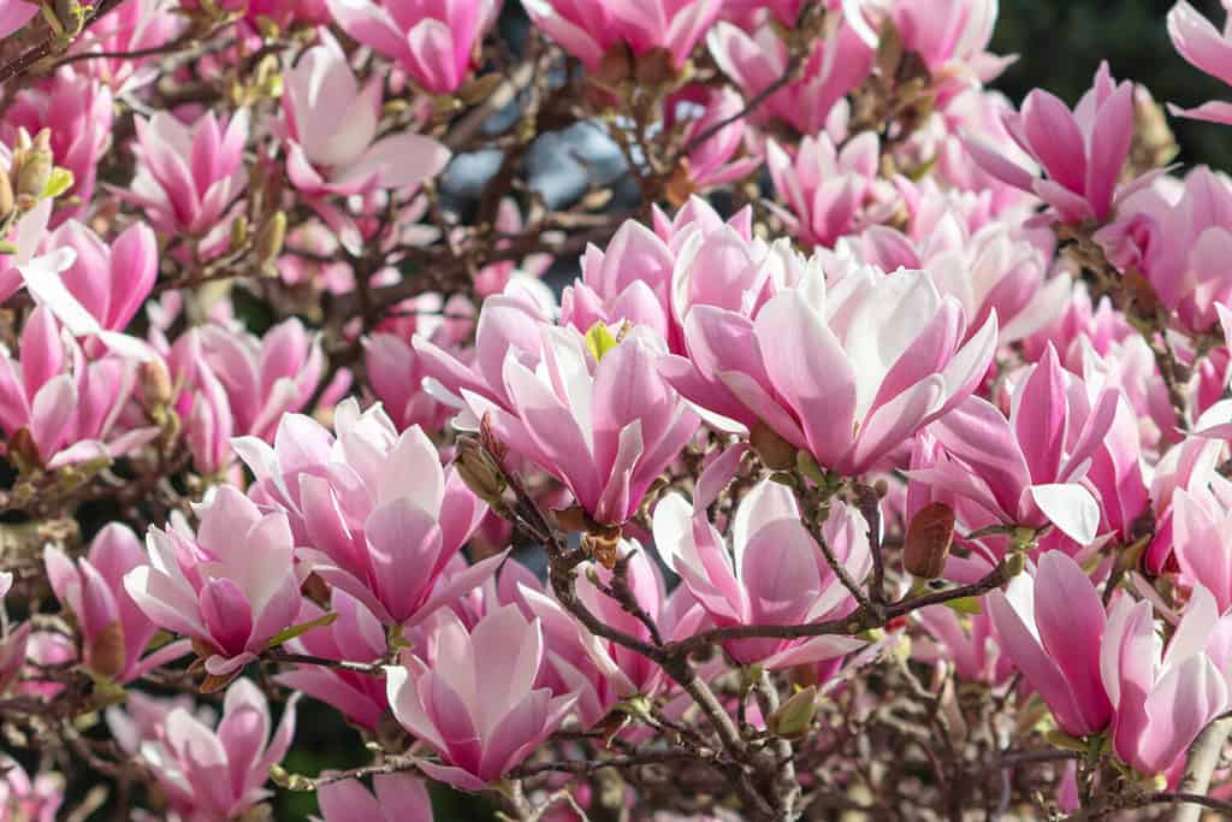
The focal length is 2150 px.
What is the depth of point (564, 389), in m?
0.82
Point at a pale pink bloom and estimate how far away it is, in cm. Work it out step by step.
Location: (836, 362)
Edges: (664, 372), (991, 353)
Span in the image = √((991 - 664)² + (372 - 353)²) = 328 px
Actual span ≈ 12.0 cm
Depth = focal length · actual span / span in the image = 2150 · 12.0 / 328 = 78.7 cm
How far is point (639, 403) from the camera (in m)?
0.81
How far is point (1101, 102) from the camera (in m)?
1.11
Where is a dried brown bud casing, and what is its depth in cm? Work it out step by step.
Location: (929, 542)
Edges: (919, 577), (939, 503)
Span in the image = √((939 - 919)² + (577 - 503)²) = 77 px
Actual span ≈ 3.0 cm
Depth = focal length · actual span / span in the image = 2150 · 3.0 / 77 = 83.8 cm
